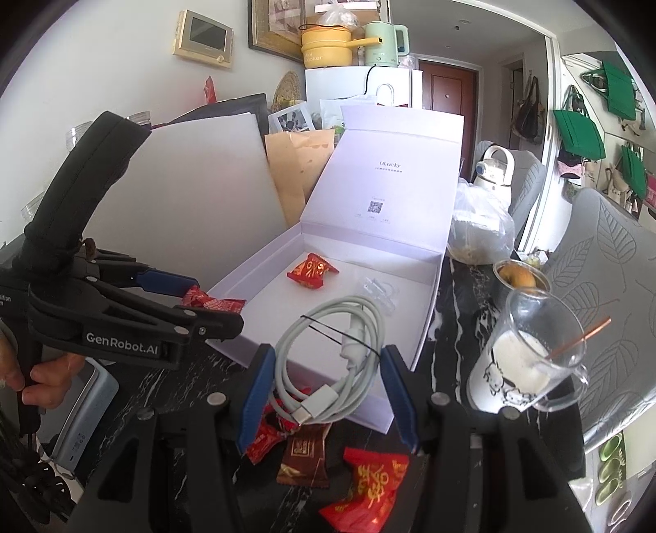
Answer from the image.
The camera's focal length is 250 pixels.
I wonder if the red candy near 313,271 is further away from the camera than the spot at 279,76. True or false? false
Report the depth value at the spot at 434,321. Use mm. 295 millimeters
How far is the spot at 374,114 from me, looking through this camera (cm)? 37.8 centimeters
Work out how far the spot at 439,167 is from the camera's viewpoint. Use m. 0.344 meters
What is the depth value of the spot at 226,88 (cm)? 54.2 centimeters
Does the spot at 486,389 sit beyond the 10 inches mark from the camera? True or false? false
